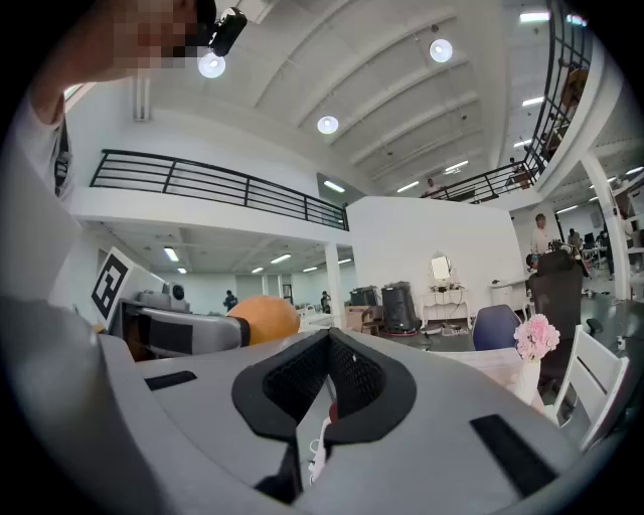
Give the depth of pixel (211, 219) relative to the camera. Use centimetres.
about 202.2 cm
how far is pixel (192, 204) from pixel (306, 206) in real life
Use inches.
about 93.2 in
